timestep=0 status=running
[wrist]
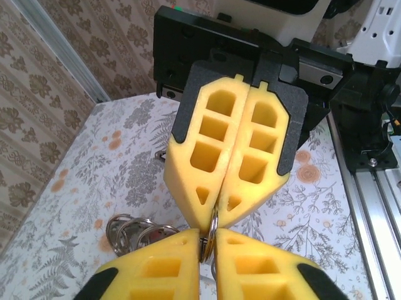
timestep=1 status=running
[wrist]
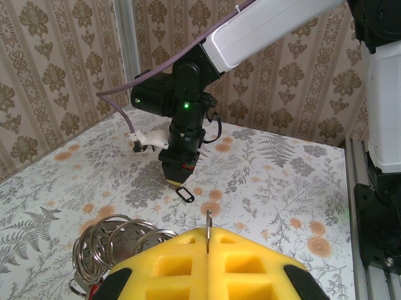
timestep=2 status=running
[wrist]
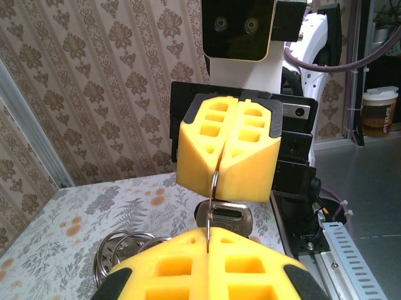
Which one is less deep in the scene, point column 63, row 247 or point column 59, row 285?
point column 59, row 285
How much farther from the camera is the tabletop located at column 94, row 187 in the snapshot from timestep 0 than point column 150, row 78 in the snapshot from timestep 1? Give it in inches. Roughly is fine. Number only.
7
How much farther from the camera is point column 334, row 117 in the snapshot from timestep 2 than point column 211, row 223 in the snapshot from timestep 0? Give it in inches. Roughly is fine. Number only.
26
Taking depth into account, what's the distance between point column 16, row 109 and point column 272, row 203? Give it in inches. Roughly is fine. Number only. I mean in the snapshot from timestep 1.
24
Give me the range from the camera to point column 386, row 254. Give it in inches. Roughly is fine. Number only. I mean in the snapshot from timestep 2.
17
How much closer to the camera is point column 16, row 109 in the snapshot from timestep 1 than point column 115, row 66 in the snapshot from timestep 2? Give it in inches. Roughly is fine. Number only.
6
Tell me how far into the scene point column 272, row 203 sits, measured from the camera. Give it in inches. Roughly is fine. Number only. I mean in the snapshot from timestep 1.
20
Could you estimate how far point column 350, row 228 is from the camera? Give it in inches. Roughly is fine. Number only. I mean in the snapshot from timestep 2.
19
